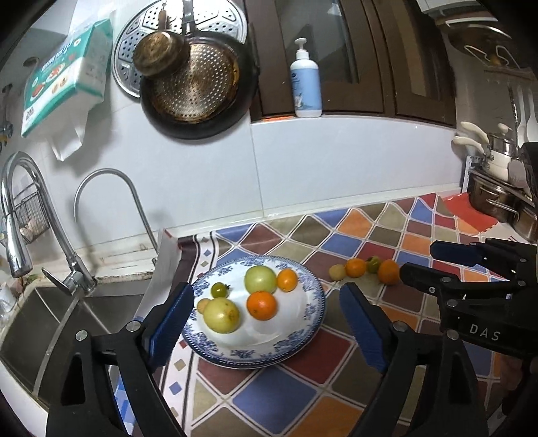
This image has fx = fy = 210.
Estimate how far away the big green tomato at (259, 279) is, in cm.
30.5
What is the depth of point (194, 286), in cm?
33.4
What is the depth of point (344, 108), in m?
0.43
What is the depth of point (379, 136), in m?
0.41
